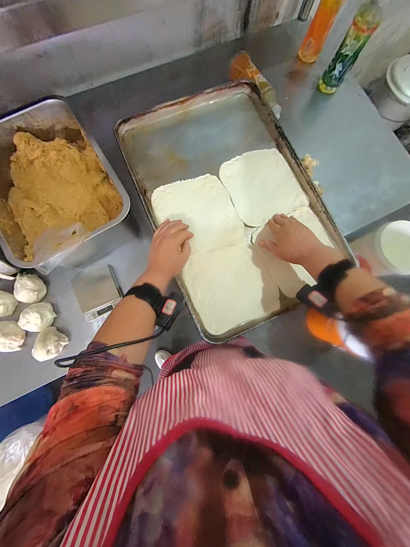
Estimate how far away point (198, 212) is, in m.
0.463
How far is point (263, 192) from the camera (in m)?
0.487
